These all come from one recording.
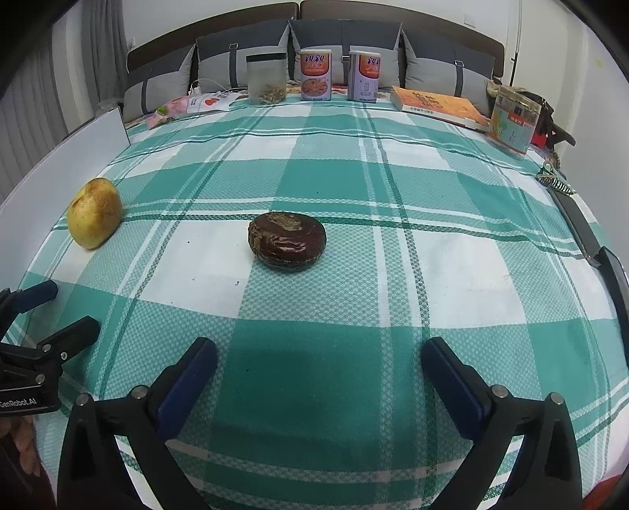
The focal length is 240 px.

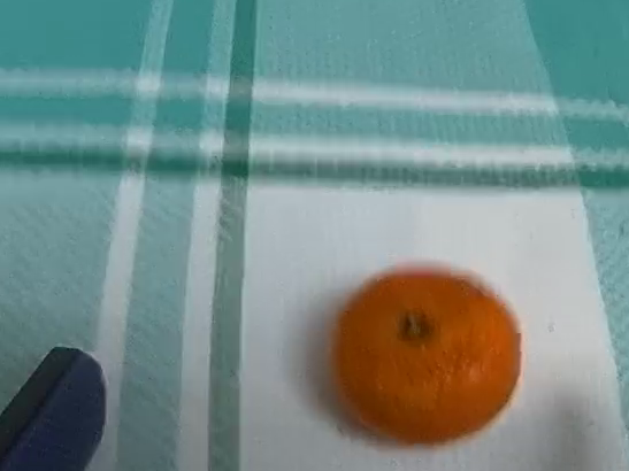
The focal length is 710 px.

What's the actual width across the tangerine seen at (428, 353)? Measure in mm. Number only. 33
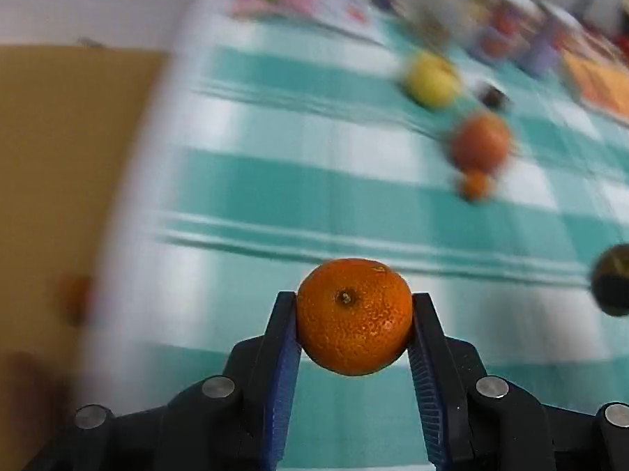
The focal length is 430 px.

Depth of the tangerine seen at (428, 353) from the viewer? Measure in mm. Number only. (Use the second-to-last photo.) 112
